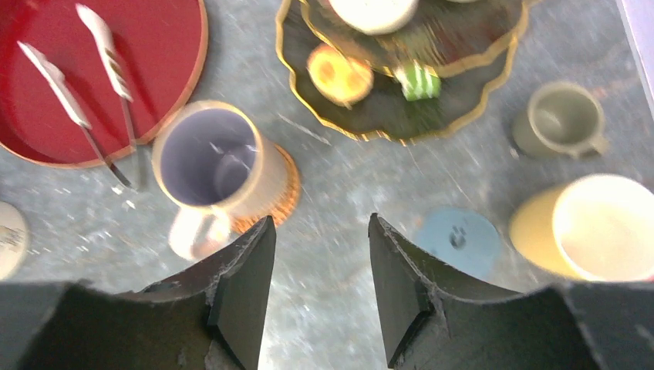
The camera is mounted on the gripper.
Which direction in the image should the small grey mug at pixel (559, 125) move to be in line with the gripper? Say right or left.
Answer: left
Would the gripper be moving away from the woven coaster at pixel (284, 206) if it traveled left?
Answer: Nope.
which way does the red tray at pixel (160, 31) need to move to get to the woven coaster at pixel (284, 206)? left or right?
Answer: right
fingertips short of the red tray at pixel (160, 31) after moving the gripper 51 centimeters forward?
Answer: Nope.
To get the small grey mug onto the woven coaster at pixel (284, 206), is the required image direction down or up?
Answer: down
